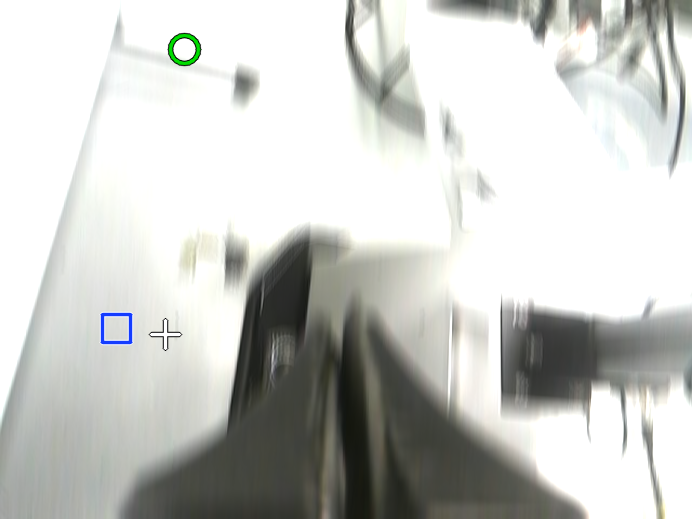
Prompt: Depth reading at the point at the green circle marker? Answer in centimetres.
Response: 105.9 cm

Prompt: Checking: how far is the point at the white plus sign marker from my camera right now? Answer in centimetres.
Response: 100.2 cm

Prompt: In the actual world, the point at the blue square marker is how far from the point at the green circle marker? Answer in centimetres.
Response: 55.5 cm

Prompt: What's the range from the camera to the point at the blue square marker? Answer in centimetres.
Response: 97.9 cm

